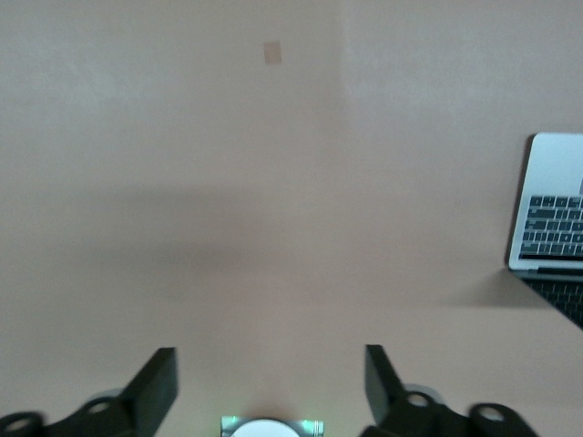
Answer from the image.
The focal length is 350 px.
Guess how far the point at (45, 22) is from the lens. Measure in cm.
49.9 centimeters
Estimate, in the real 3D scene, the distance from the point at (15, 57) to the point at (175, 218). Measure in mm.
323 millimeters
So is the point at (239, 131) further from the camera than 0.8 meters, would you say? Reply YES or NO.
NO
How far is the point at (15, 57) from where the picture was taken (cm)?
51.3 centimeters
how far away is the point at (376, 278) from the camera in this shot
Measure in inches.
22.7 inches
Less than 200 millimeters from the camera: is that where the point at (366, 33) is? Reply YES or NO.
NO
